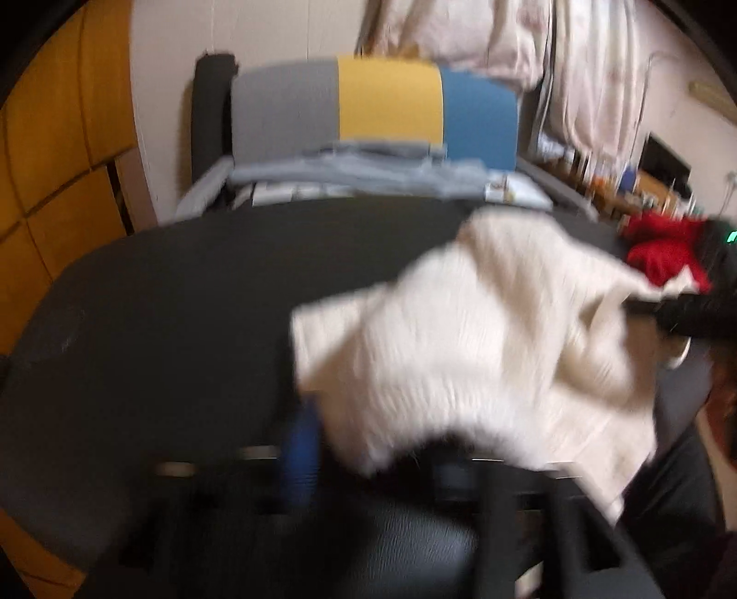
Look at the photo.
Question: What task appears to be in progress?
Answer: A gripper appears to be handling or folding a piece of fabric.

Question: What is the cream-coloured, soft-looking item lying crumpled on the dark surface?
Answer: A knitted garment or cloth

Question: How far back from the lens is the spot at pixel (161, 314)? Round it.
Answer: About 26cm

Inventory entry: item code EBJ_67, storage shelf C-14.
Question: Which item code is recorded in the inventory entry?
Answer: EBJ_67

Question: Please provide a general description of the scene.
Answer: The photo shows an indoor room with a large black padded surface on which a piece of fabric lies crumpled. Behind it is a panel in grey, yellow and blue, with light curtains hanging above. Orange-brown panels stand on the left, and a cluttered desk area is visible on the right.

